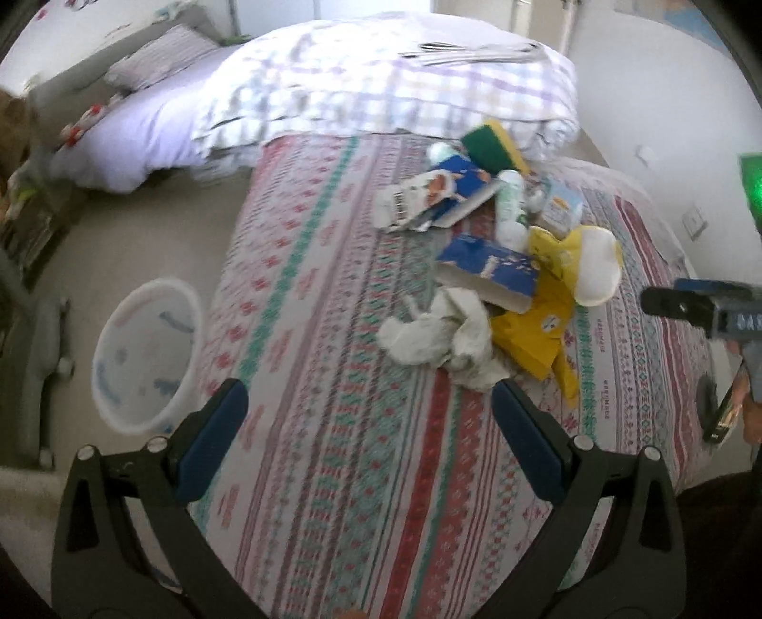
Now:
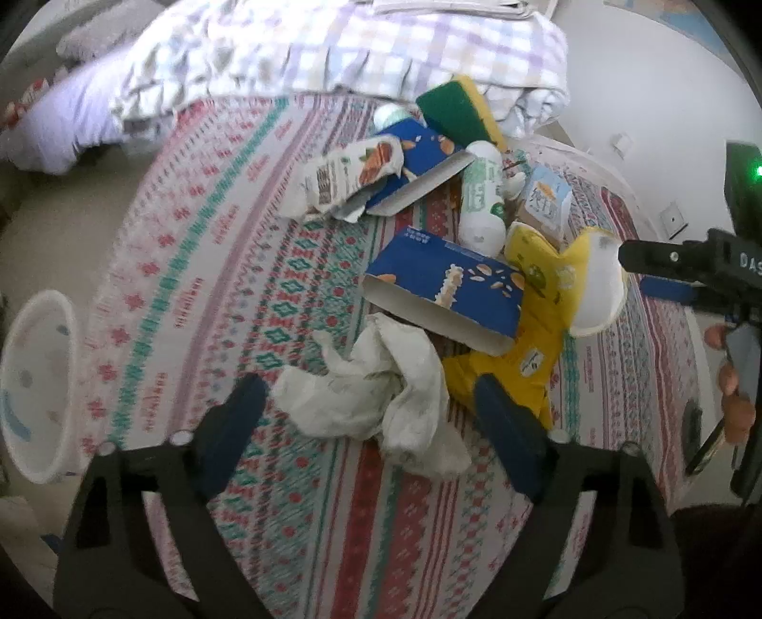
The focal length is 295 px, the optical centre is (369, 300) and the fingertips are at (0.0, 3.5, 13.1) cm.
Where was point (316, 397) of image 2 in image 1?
[408, 334]
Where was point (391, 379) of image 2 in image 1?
[455, 323]
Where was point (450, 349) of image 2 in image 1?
[492, 311]
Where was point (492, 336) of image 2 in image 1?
[518, 297]
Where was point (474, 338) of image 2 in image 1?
[507, 301]
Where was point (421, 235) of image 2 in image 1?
[470, 238]
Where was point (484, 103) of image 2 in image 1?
[509, 138]
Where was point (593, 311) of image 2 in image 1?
[593, 286]
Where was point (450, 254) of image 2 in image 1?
[490, 249]
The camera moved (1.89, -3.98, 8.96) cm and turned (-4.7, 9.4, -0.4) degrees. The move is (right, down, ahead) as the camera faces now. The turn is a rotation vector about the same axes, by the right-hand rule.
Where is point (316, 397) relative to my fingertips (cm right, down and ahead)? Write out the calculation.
Same point in image 1: (408, 334)
Lens distortion: small
Corrected for the turn = (408, 334) rotated by (4.7, -9.4, 0.4) degrees = (359, 310)
Parallax in y = 310 - 397 = -87 px
Pixels from centre = 310 - 300 = 10 px
Depth = (focal length * move down - pixels from centre * move ahead) / parallax = (295 * (-3.98) - 10 * 8.96) / (-87) = (-1174.1 - 89.6) / (-87) = -1263.7 / (-87) = 14.5 cm
Right of the camera ≈ -2.8 cm
Down from the camera ≈ 5.1 cm
Offset = (right, down, depth) - fingertips = (-2.8, 5.1, 14.5) - (0.0, 3.5, 13.1) = (-2.8, 1.6, 1.4) cm
Is that point where the fingertips would close? no
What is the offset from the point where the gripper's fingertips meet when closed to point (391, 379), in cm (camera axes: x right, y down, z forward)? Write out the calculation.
Same point in image 1: (455, 323)
Lens distortion: small
Corrected for the turn = (455, 323) rotated by (4.7, -9.4, 0.4) degrees = (404, 299)
Parallax in y = 299 - 379 = -80 px
Pixels from centre = 299 - 300 = -1 px
Depth = (focal length * move down - pixels from centre * move ahead) / parallax = (295 * (-3.98) - (-1) * 8.96) / (-80) = (-1174.1 - (-8.96)) / (-80) = -1165.14 / (-80) = 14.6 cm
Right of the camera = (x - centre x) * depth / focal length = (391 - 369) * 14.6 / 295 = 1.1 cm
Down from the camera = (y - centre y) * depth / focal length = (379 - 300) * 14.6 / 295 = 3.9 cm
Offset = (right, down, depth) - fingertips = (1.1, 3.9, 14.6) - (0.0, 3.5, 13.1) = (1.1, 0.4, 1.5) cm
Is that point where the fingertips would close? maybe
